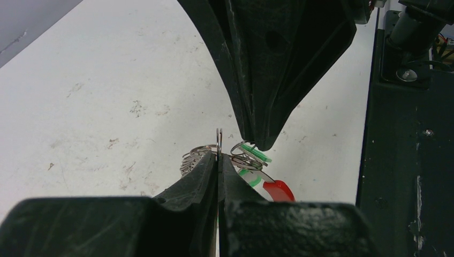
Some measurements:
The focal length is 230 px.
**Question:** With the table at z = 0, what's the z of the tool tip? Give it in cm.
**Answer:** 16

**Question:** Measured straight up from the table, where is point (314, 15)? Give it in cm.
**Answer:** 24

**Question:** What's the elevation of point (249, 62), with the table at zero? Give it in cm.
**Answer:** 23

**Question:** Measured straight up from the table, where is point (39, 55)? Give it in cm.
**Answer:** 0

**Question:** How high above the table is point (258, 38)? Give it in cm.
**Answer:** 25

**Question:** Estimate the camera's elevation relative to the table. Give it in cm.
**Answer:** 30

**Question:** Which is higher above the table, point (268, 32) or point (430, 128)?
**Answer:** point (268, 32)

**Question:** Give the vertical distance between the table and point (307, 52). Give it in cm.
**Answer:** 22

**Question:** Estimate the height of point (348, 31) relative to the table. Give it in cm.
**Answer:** 22

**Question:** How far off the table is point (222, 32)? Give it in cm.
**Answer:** 24

